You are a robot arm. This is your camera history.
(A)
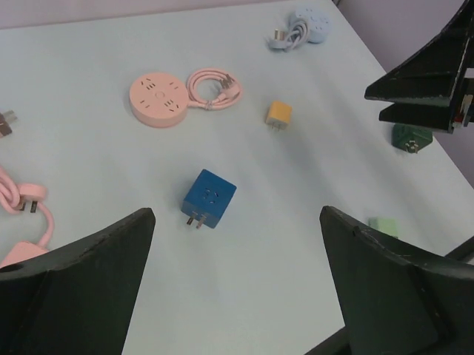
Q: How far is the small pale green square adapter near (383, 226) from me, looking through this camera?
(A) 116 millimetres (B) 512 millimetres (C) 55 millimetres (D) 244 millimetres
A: (B) 512 millimetres
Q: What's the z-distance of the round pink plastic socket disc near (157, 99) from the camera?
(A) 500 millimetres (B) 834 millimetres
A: (A) 500 millimetres
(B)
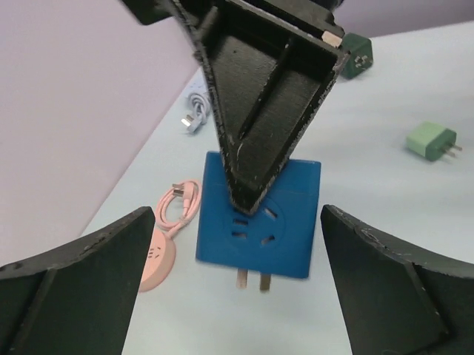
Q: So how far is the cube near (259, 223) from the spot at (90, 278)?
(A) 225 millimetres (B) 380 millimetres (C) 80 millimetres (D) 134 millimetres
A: (C) 80 millimetres
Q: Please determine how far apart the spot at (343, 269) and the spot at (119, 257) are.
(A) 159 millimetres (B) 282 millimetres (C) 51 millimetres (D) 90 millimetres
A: (D) 90 millimetres
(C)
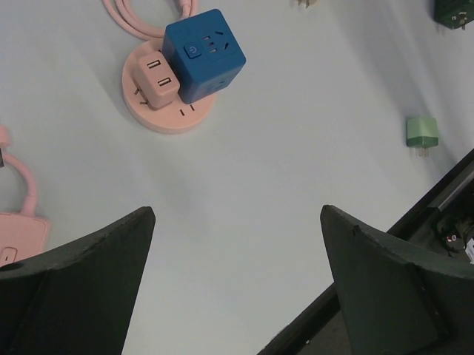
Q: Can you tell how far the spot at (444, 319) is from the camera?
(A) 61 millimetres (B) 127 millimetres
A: (A) 61 millimetres
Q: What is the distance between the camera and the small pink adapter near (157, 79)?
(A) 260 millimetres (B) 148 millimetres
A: (A) 260 millimetres
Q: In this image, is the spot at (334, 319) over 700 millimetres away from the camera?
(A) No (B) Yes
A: (A) No
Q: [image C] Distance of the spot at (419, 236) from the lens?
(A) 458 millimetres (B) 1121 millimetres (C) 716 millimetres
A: (A) 458 millimetres
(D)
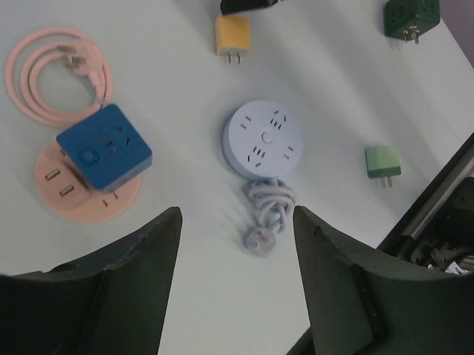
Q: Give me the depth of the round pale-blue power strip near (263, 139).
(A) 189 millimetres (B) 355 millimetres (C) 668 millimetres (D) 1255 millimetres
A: (B) 355 millimetres
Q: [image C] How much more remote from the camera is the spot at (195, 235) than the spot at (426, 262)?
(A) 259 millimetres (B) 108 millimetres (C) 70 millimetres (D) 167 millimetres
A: (A) 259 millimetres
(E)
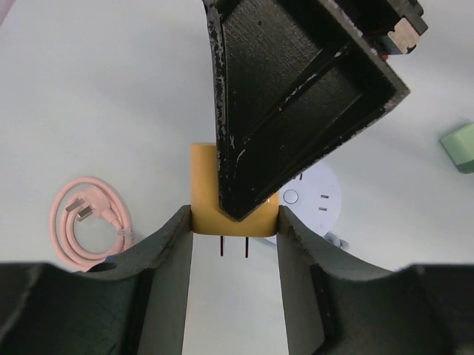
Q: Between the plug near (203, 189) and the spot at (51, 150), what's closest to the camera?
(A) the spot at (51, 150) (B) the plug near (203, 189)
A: (B) the plug near (203, 189)
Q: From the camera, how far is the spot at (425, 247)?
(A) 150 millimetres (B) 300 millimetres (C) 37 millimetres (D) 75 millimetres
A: (B) 300 millimetres
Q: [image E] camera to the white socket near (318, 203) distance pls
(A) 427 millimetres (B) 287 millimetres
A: (B) 287 millimetres
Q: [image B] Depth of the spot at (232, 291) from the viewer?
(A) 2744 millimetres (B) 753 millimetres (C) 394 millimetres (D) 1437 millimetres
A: (C) 394 millimetres
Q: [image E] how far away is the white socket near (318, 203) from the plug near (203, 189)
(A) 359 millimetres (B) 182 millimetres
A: (B) 182 millimetres
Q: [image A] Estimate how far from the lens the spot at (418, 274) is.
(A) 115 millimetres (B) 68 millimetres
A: (B) 68 millimetres
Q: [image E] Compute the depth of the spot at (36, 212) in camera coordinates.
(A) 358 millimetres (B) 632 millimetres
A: (A) 358 millimetres
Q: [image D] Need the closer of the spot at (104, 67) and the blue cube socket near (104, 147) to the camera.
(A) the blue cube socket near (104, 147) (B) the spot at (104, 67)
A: (A) the blue cube socket near (104, 147)
